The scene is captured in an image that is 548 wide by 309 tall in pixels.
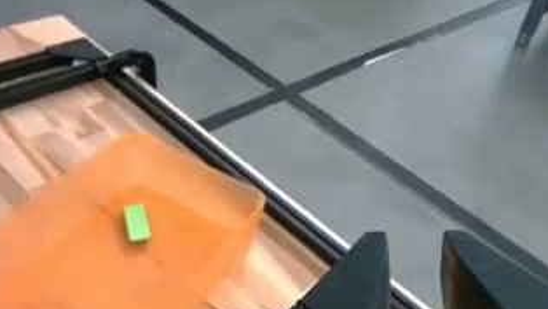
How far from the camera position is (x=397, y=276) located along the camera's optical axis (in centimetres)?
173.7

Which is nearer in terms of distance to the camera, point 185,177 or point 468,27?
point 185,177

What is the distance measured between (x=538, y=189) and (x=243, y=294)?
6.051 feet

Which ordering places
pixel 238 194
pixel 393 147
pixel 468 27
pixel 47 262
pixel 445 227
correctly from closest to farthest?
pixel 47 262
pixel 238 194
pixel 445 227
pixel 393 147
pixel 468 27

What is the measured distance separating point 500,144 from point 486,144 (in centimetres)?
6.7

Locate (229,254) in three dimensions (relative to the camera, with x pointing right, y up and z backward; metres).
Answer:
(-0.044, -0.104, -0.614)

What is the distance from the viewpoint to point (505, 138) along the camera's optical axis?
2.339m

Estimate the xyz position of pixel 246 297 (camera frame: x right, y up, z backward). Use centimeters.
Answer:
(-2.6, -14.8, -60.1)

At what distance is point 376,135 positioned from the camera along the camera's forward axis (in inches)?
88.94

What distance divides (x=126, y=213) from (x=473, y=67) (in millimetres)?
2445

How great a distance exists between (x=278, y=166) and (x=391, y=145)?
0.475 m

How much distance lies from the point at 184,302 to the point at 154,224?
0.388ft

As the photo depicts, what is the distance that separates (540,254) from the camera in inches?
73.13

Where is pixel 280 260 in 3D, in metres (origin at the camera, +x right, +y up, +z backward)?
(0.009, -0.118, -0.641)

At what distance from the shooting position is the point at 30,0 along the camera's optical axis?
273.8cm

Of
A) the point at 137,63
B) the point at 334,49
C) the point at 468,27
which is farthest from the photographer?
the point at 468,27

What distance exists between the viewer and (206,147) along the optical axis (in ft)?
2.481

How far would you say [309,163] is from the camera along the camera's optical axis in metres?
2.103

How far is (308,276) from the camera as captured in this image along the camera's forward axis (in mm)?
627

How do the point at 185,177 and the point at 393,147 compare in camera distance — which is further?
the point at 393,147

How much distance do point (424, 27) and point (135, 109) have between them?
2477mm

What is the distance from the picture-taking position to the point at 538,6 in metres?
2.826

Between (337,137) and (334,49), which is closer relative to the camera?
(337,137)
